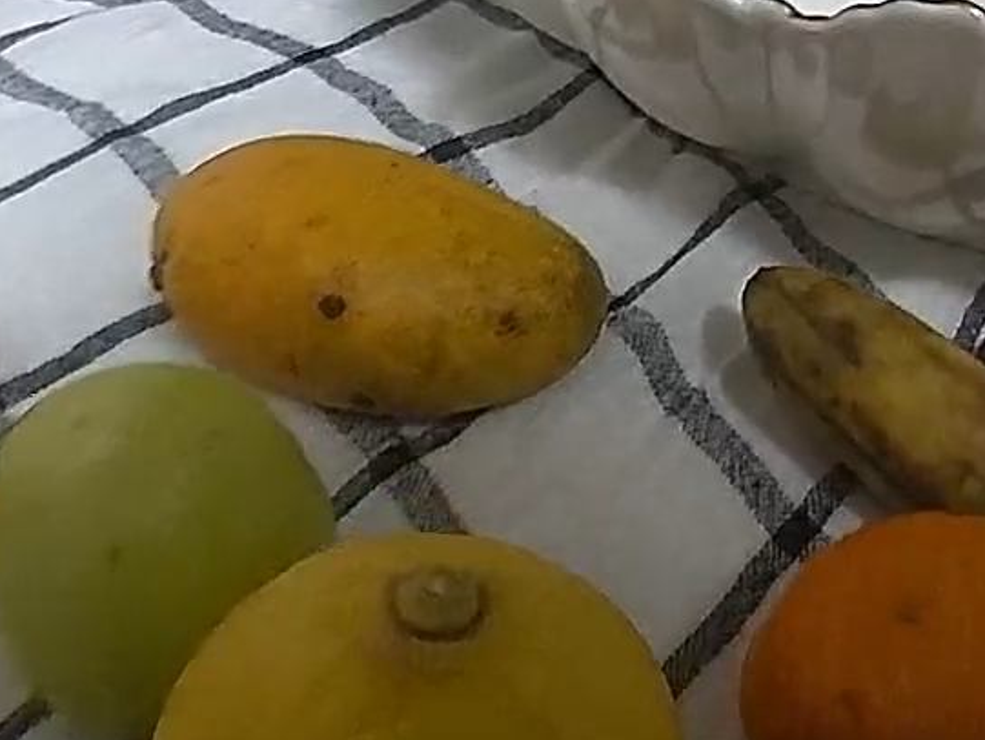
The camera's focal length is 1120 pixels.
<question>Which way, right or left, should the view swing so the shot moves off the green fruit @ (152, 489) and onto the mango @ (345, 276)?</question>
<answer>right</answer>
<question>Suppose the image is mirrored so that its top and bottom trade places. Is the green fruit @ (152, 489) then on the right or left side?</question>
<answer>left</answer>
<question>Which of the green fruit @ (152, 489) or the mango @ (345, 276) leaves more empty space between itself and the bottom of the image?</question>
<answer>the mango</answer>
<question>Ranking the objects by how close they appear to the image's bottom edge, closest first, does the mango @ (345, 276) rank above the green fruit @ (152, 489)?</question>
<answer>no</answer>
